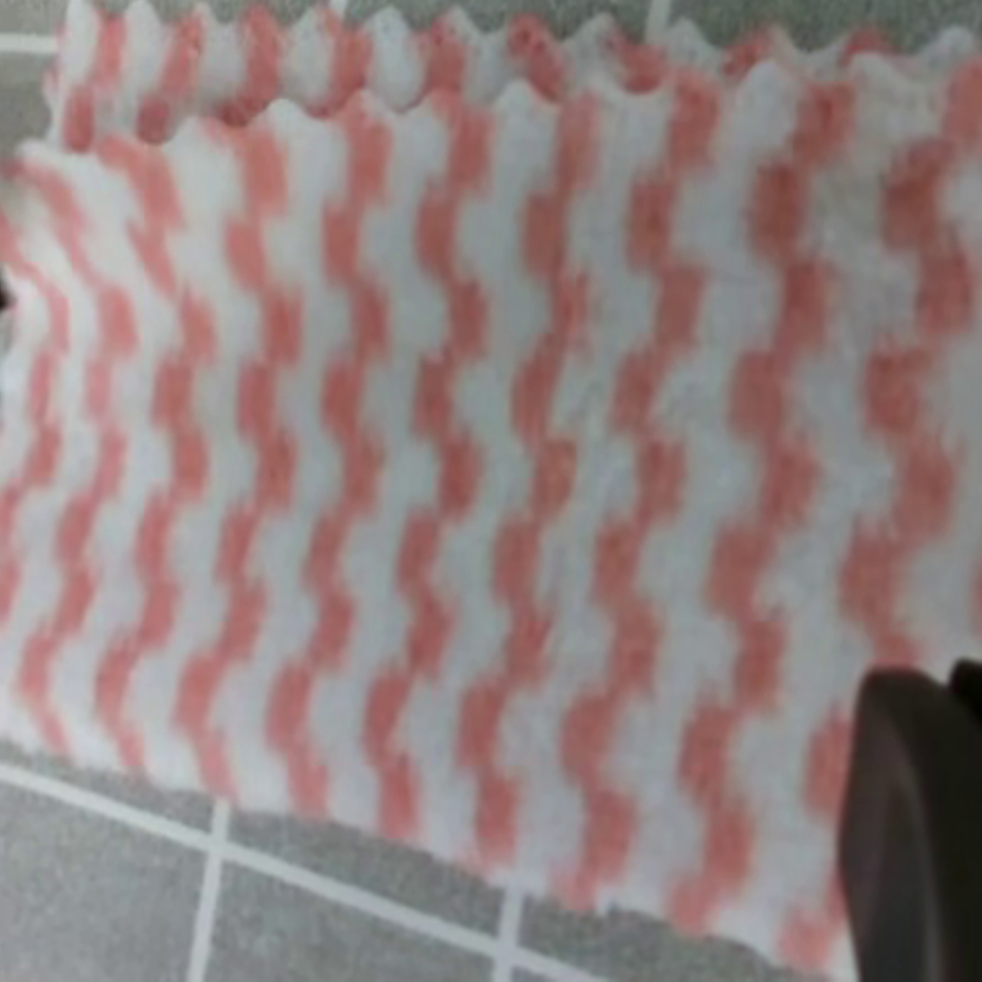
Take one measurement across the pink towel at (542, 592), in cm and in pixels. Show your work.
Real span ≈ 10.7 cm
Edge pixels: (531, 889), (564, 43)
Span in the image = √((564 - 531)² + (889 - 43)²) = 847 px
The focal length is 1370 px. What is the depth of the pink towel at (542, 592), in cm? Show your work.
Depth = focal length · real span / span in the image = 1370 · 10.7 / 847 = 17.3 cm
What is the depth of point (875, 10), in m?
0.161
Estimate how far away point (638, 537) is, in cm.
16.8
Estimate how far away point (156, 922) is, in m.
0.208
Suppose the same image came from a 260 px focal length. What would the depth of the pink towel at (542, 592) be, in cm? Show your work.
Depth = focal length · real span / span in the image = 260 · 10.7 / 847 = 3.3 cm
